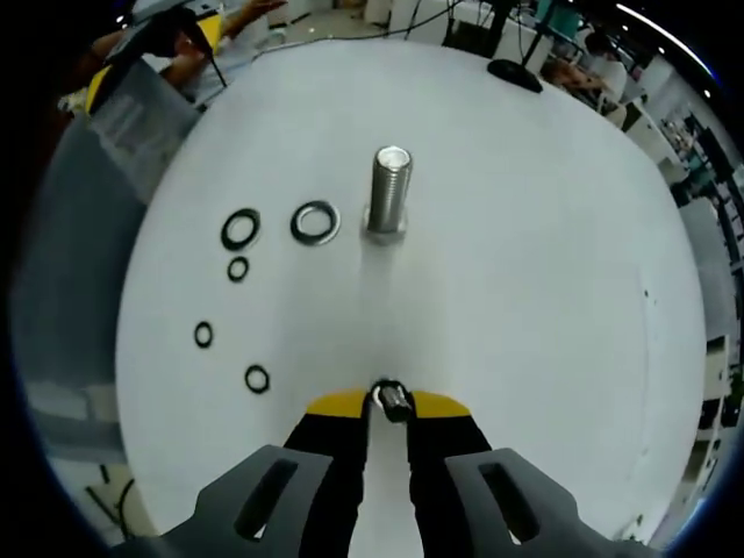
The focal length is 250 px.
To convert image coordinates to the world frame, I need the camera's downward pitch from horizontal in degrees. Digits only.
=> 72
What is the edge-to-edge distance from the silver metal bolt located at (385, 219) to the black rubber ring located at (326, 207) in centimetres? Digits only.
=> 1.9
